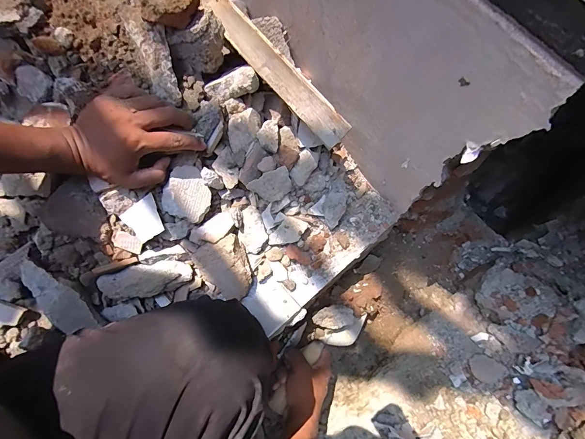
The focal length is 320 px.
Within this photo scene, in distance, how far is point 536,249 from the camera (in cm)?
58.7

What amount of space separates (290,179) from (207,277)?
21.1 cm

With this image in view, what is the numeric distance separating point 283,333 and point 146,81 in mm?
482

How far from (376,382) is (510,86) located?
1.619 ft

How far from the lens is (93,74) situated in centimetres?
44.6

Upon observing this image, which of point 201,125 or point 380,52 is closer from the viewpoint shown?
point 380,52

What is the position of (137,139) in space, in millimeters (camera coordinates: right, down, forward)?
(-201, -103, 415)

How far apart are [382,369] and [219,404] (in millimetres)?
402

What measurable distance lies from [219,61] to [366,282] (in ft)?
1.541

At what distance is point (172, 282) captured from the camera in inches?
19.40

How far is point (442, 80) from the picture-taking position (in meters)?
0.325

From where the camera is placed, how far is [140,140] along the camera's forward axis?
0.416 meters

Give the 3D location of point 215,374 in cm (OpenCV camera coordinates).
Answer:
(-6.6, 13.2, 26.8)

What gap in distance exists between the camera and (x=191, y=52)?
18.48 inches

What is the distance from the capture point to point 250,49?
47.2cm

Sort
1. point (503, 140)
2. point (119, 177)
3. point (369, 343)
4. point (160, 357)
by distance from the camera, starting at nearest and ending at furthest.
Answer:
point (160, 357) → point (503, 140) → point (119, 177) → point (369, 343)

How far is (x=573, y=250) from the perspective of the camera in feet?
1.933

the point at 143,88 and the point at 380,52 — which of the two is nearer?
the point at 380,52

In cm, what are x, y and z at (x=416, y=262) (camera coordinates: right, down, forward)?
(25.4, 9.0, 67.4)

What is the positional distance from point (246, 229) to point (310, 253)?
0.118m

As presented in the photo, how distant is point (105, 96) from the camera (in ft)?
1.378

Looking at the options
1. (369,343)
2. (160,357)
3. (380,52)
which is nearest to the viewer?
(160,357)

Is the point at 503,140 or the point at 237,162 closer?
the point at 503,140
